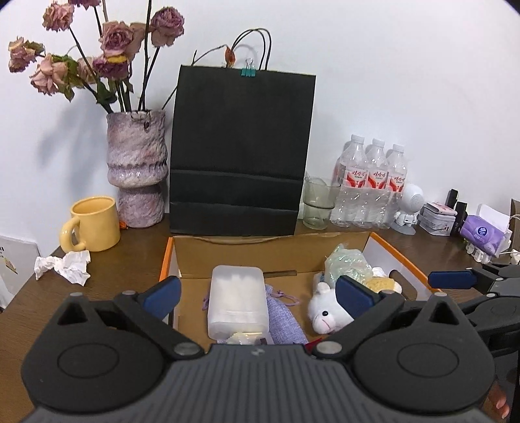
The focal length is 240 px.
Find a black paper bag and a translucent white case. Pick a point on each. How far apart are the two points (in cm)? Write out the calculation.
Black paper bag: pixel (240, 150), depth ≈ 42.9 cm
Translucent white case: pixel (237, 299), depth ≈ 24.9 cm
Offset in the image plane ≈ 21.1 cm
Depth offset = 42.9 - 24.9 = 18.0 cm
Straight-line distance = sqrt(offset in the image plane^2 + depth offset^2) = sqrt(21.1^2 + 18.0^2) = 27.7 cm
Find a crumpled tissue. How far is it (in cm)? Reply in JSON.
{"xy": [65, 267], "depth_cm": 29.1}
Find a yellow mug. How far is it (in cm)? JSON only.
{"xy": [94, 225], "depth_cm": 35.3}
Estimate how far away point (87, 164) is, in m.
0.507
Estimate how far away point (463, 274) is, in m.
0.164
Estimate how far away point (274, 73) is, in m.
0.382
